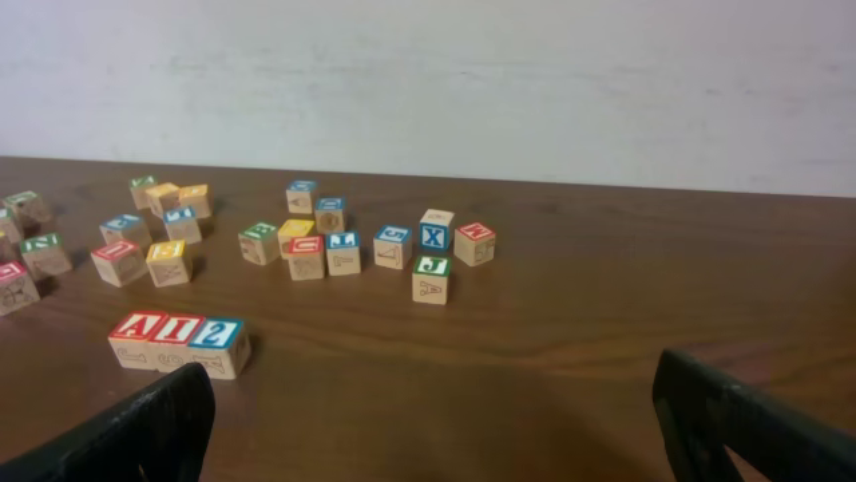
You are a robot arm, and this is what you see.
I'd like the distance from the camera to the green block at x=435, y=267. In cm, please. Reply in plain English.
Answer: Seen from the camera, the green block at x=435, y=267 lies at a depth of 37.8 cm.
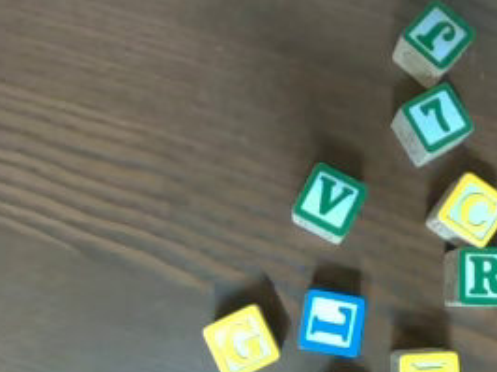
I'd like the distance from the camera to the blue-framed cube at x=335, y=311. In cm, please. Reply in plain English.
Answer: Seen from the camera, the blue-framed cube at x=335, y=311 lies at a depth of 30.7 cm.
